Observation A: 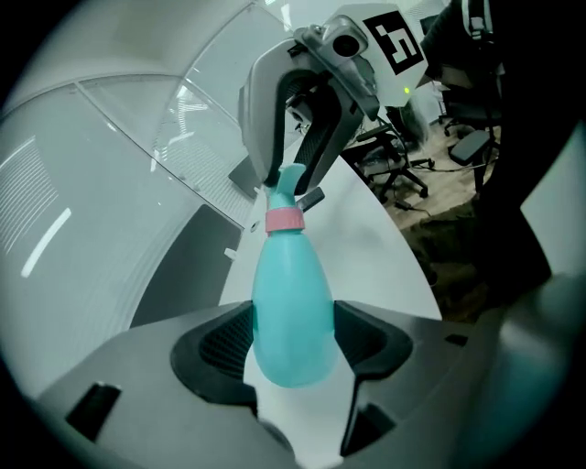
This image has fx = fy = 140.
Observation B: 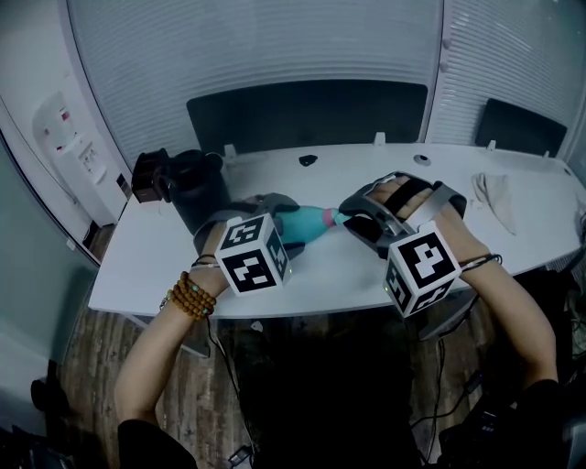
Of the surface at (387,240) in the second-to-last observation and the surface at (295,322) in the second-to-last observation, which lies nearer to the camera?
surface at (295,322) in the second-to-last observation
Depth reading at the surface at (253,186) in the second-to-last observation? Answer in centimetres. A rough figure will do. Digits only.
96
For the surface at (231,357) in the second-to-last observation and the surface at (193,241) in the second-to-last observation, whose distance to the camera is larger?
surface at (193,241) in the second-to-last observation
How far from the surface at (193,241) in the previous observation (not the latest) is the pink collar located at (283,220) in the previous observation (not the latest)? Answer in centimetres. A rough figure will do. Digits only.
56
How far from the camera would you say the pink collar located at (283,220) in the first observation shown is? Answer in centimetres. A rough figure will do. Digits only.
8
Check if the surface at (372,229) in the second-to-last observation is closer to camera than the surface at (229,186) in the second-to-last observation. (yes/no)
Yes.
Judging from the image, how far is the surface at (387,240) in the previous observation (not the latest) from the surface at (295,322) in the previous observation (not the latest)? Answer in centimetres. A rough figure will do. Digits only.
21
